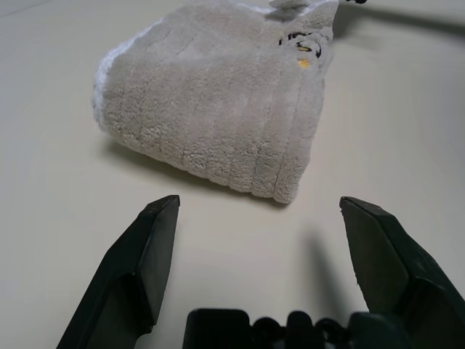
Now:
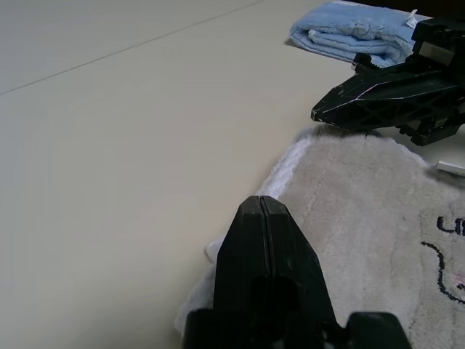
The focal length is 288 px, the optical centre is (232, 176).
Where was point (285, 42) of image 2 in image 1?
out of view
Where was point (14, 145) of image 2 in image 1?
out of view
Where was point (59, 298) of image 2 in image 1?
[21, 144]
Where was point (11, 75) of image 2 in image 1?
out of view
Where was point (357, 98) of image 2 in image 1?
out of view
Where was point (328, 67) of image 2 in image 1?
out of view
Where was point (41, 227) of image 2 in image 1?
out of view
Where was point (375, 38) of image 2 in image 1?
out of view
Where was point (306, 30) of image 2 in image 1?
out of view
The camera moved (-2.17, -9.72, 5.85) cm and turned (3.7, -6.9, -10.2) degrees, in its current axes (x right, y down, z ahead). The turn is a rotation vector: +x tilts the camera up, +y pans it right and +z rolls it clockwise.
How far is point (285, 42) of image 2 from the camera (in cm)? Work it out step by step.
In image 1: out of view, so can't triangulate
Depth ≈ 44.9 cm
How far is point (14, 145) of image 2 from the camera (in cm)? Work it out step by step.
In image 1: out of view, so can't triangulate
Depth ≈ 24.4 cm
